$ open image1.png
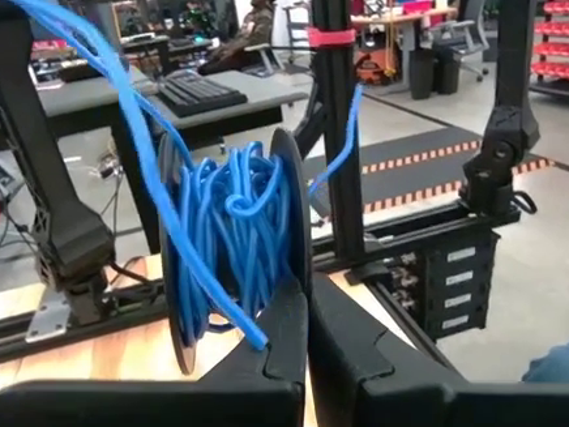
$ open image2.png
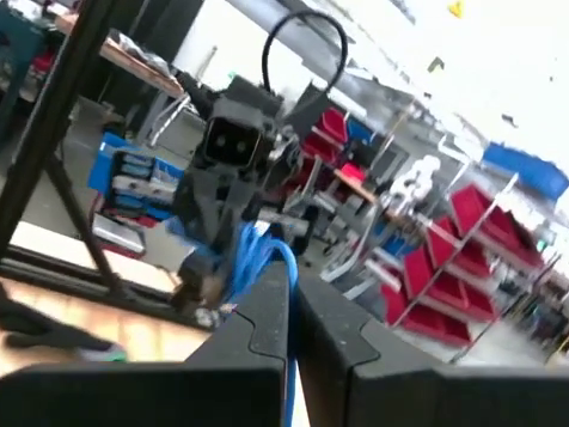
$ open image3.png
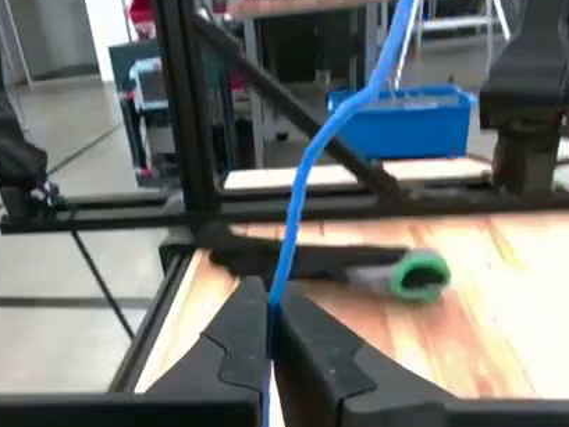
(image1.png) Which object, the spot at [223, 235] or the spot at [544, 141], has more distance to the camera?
The farther one is the spot at [544, 141].

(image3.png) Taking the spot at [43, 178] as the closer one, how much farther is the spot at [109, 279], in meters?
1.26 m farther.

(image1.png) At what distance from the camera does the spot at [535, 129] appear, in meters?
Somewhere near 0.62 m.

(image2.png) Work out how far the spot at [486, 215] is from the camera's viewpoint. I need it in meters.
Estimated at 3.06 m.

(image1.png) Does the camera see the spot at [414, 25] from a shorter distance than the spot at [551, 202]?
No.

